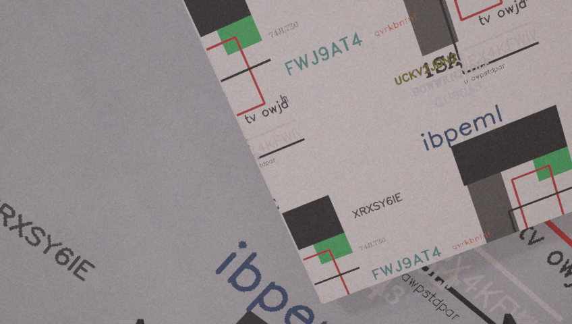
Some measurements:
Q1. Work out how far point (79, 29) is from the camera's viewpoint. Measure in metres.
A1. 0.257 metres

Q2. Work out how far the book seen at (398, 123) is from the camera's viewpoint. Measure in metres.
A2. 0.238 metres

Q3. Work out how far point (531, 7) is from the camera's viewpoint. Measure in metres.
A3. 0.223 metres

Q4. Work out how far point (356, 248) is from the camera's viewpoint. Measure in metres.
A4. 0.256 metres

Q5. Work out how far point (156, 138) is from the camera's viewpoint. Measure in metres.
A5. 0.273 metres

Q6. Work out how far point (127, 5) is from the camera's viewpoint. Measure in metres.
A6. 0.254 metres

